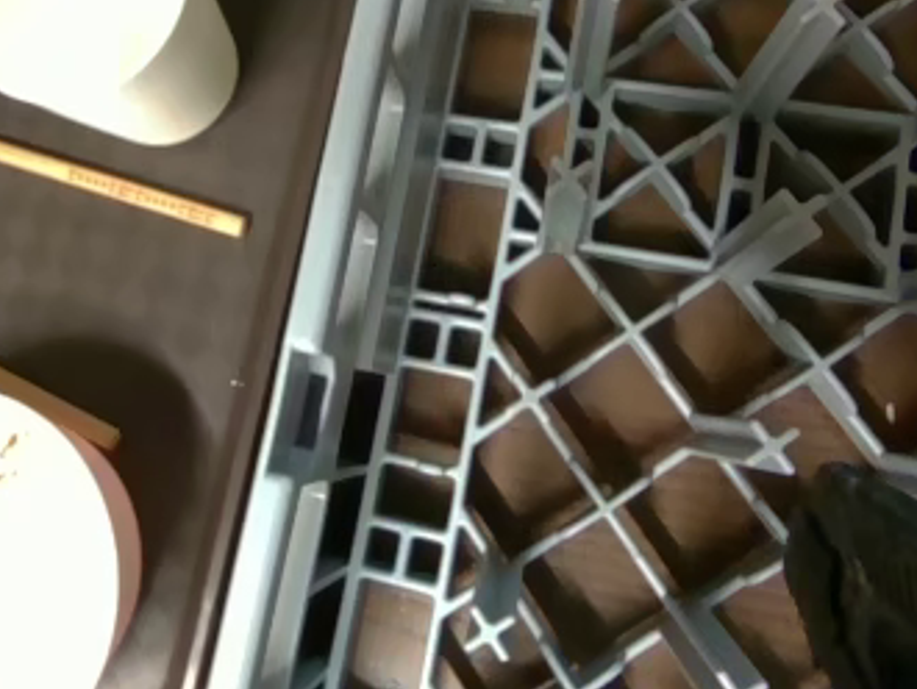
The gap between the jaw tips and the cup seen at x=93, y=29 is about 22.3 cm.
